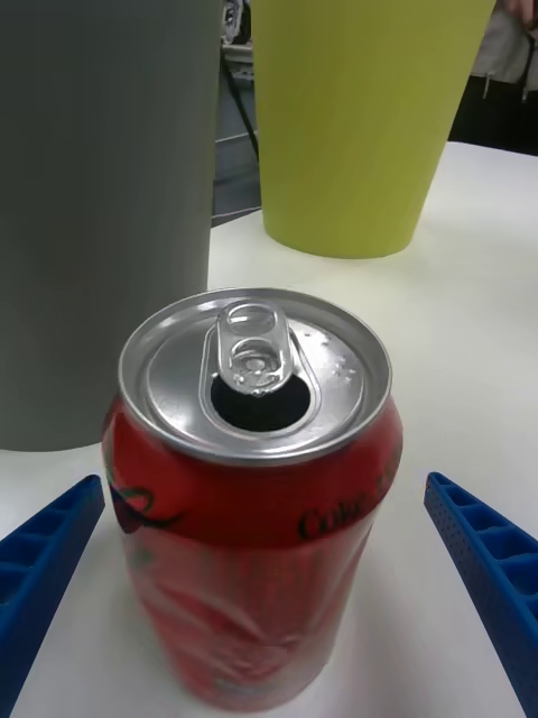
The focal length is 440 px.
Input: dist the can at <254, 494> to the point at <131, 421>? Reply in plain English. Not visible? Then just say 'NOT_FOUND'.
Output: Around 2.7 centimeters.
Input: In terms of depth, which comes first from the camera: the point at <86, 338> or the point at <254, 359>? Reply in plain English.
Output: The point at <254, 359> is the nearer one.
Input: Quick check: how far is the point at <91, 296> from the point at <300, 642>? Reply in plain English.
Output: Estimated: 14.2 centimeters.
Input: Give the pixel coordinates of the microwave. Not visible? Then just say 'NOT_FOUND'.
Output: NOT_FOUND
